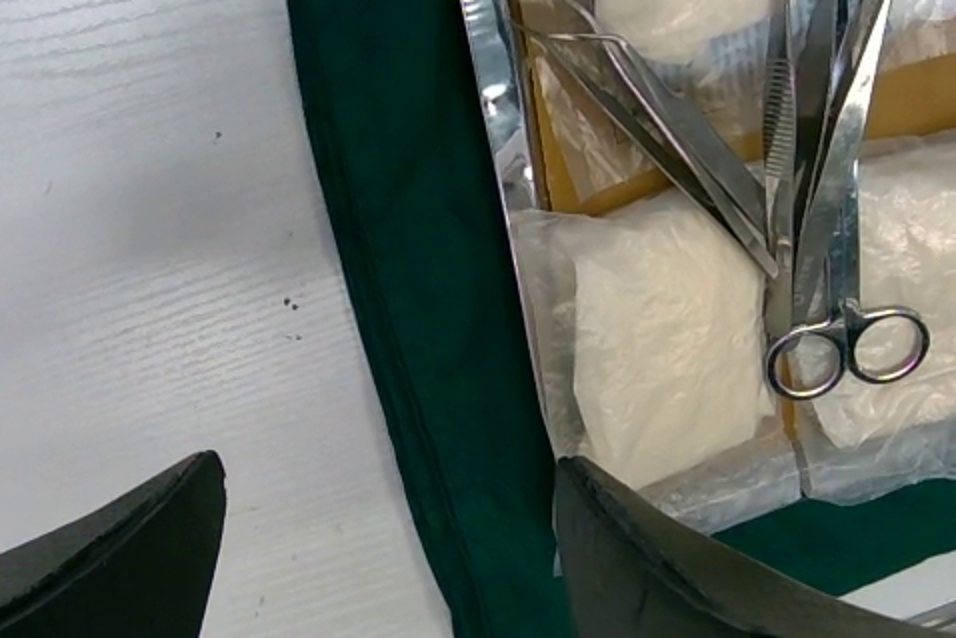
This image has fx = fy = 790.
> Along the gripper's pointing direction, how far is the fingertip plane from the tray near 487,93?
Looks like 106 mm.
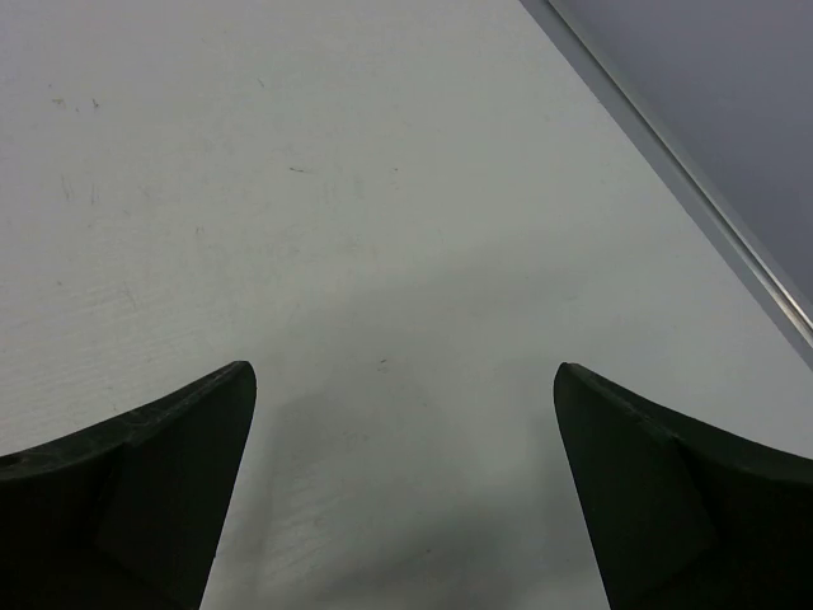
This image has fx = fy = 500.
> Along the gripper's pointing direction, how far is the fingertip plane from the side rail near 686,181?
Looks like 157 mm.
